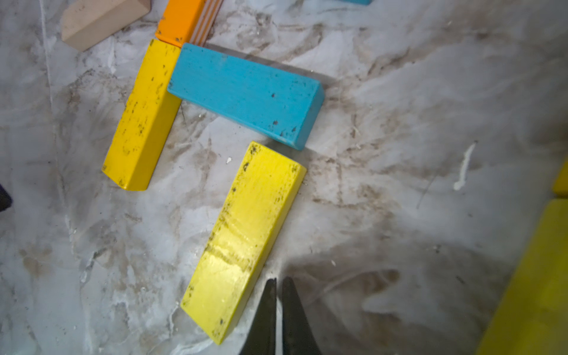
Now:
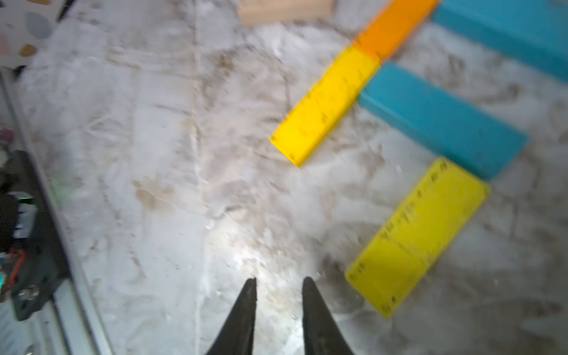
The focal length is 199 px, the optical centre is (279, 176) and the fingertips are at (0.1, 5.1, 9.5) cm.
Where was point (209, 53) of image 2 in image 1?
[60, 91]
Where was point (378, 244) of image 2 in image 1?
[203, 260]
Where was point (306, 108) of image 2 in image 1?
[125, 123]
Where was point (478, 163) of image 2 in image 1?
[277, 135]
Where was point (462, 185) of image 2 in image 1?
[270, 165]
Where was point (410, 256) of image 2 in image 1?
[232, 265]
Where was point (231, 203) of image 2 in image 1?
[97, 248]
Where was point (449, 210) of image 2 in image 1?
[260, 198]
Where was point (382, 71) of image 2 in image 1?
[181, 57]
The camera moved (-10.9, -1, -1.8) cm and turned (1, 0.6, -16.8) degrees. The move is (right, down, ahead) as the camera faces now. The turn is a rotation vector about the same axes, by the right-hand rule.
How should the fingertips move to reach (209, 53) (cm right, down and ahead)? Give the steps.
Same point in image 1: (60, 91)
Lens distortion: small
Without the rotation = (60, 91) rotated by (-1, -0.6, 16.8) degrees = (91, 34)
Disparity in x = 91 - 209 = -118 px
Pixels from centre = 91 - 279 = -188 px
Depth = (focal length * move right - pixels from centre * move ahead) / disparity = (199 * (-10.9) - (-188) * (-1.8)) / (-118) = (-2169.1 - 338.4) / (-118) = -2507.5 / (-118) = 21.2 cm
Right of the camera: about -7.5 cm
Down from the camera: about -12.2 cm
From the fingertips = (right, down, depth) - fingertips = (-7.5, -12.2, 21.2) - (0.1, 5.1, 9.5) = (-7.6, -17.3, 11.7) cm
Is that point where the fingertips would close? no
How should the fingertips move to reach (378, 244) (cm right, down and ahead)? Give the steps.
Same point in image 1: (203, 260)
Lens distortion: small
Without the rotation = (203, 260) rotated by (-1, -0.6, 16.8) degrees = (178, 238)
Disparity in x = 178 - 378 = -200 px
Pixels from centre = 178 - 279 = -101 px
Depth = (focal length * move right - pixels from centre * move ahead) / disparity = (199 * (-10.9) - (-101) * (-1.8)) / (-200) = (-2169.1 - 181.8) / (-200) = -2350.9 / (-200) = 11.8 cm
Right of the camera: about 5.9 cm
Down from the camera: about 3.8 cm
From the fingertips = (right, down, depth) - fingertips = (5.9, 3.8, 11.8) - (0.1, 5.1, 9.5) = (5.8, -1.3, 2.3) cm
Is that point where the fingertips would close? no
